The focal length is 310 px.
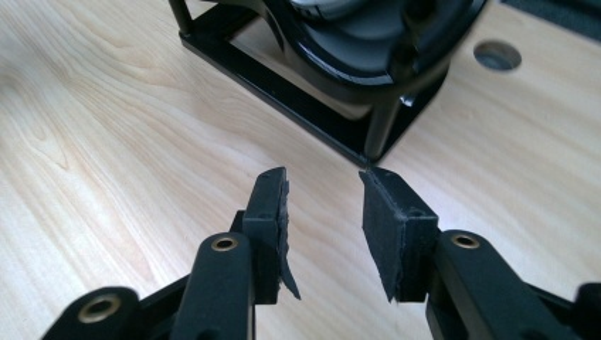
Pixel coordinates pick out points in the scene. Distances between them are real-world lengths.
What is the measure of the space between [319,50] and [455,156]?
0.163 m

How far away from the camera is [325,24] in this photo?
0.204 m

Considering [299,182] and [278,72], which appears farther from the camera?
[278,72]

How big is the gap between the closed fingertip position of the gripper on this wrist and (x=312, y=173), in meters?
0.161

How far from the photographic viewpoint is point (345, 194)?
0.262 meters

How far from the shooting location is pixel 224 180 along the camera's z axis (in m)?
0.273

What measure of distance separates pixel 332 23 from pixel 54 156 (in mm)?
284

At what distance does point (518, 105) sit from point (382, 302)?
0.765 ft

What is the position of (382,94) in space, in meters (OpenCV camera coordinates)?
(0.050, -0.046, 0.188)

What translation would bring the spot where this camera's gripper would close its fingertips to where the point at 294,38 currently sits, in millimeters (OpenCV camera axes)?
(-13, -91, 87)

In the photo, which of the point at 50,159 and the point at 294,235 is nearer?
the point at 294,235

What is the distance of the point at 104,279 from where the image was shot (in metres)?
0.237

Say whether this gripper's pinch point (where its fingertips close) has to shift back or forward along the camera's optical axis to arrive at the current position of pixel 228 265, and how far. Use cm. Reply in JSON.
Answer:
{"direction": "back", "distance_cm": 4.8}

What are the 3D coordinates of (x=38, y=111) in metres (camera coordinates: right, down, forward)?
(-0.273, -0.061, 0.319)

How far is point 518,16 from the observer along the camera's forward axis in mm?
354

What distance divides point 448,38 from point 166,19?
1.122 feet

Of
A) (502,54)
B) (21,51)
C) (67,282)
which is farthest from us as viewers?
(21,51)

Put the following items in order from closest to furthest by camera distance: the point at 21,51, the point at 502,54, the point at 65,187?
the point at 65,187, the point at 502,54, the point at 21,51

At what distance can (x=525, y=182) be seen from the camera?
261 millimetres

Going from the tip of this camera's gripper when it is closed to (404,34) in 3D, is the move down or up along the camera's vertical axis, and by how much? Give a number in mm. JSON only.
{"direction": "up", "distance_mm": 81}

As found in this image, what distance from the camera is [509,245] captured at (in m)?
0.237

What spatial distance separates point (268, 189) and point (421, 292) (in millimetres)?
49

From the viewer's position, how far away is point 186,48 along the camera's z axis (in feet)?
1.161

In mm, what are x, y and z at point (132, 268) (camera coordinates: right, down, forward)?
(-131, 77, 240)

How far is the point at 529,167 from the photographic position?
0.267 meters

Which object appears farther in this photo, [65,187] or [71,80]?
[71,80]

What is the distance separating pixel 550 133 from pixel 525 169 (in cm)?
5.0
